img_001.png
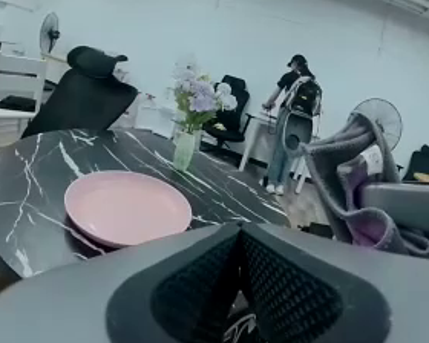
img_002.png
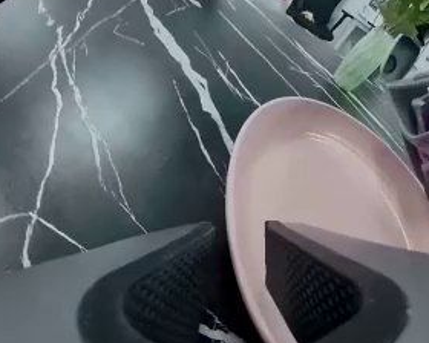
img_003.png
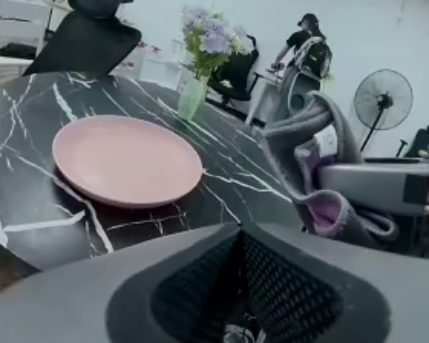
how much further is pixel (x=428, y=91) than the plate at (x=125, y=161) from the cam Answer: 1810 mm
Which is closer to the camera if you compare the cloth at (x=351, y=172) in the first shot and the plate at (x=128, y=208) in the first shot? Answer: the cloth
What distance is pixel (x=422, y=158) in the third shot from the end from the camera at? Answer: 2436 mm
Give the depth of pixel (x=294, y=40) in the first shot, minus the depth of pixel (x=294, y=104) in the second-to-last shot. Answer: 2466 mm
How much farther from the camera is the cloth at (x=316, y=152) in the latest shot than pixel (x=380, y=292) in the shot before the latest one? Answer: 97 mm
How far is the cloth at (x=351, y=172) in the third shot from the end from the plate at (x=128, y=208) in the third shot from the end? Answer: 451 mm
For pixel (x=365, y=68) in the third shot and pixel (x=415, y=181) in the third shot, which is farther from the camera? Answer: pixel (x=365, y=68) in the third shot
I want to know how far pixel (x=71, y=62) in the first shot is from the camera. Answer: 986 mm
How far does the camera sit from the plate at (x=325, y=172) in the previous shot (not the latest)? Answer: 206 mm
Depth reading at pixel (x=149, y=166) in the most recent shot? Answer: 425 mm
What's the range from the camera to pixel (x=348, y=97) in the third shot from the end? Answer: 2664 mm
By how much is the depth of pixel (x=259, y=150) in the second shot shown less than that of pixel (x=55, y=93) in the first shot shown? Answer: 868 mm
